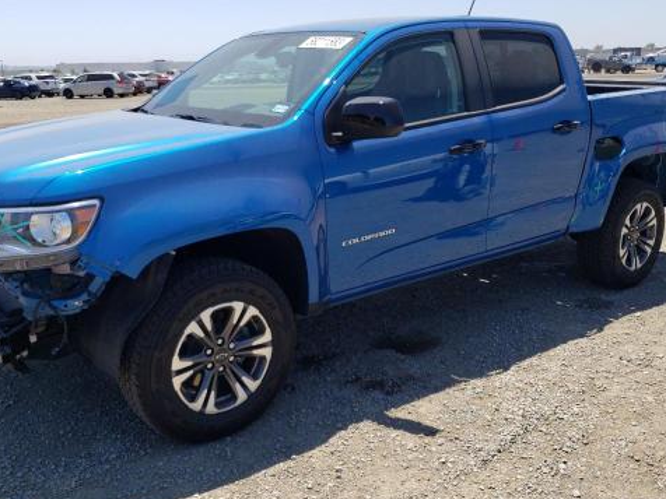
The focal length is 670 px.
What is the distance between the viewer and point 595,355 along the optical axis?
4105 millimetres

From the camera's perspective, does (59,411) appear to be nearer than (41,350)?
No

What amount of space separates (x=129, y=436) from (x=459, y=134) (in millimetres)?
2372

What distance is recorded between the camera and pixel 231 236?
10.6 feet

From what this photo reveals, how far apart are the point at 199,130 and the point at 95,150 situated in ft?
1.79

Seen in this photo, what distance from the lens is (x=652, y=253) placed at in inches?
208

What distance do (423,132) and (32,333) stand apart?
7.22 ft

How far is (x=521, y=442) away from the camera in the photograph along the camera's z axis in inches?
126

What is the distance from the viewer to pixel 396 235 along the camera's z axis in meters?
3.65

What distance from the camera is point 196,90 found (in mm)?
4088

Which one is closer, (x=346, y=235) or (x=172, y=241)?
(x=172, y=241)

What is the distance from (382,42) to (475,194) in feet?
3.40

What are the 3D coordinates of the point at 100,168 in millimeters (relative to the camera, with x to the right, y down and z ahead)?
(-961, -335, 2721)

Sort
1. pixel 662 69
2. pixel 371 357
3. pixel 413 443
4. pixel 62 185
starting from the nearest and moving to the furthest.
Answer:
1. pixel 62 185
2. pixel 413 443
3. pixel 371 357
4. pixel 662 69

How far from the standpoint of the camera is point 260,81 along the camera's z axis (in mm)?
3851

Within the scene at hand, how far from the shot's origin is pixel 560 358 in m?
4.07

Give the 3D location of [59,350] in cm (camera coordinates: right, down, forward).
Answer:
(-120, 44, 291)

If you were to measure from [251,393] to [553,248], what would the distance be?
409 cm

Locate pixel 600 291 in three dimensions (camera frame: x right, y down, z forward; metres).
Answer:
(2.04, 0.32, 5.22)

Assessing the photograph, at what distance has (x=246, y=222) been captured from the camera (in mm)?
3012

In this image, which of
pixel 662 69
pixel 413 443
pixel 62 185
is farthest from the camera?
pixel 662 69

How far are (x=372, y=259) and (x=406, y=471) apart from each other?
1107 millimetres

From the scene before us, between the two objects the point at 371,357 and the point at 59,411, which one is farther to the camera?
the point at 371,357
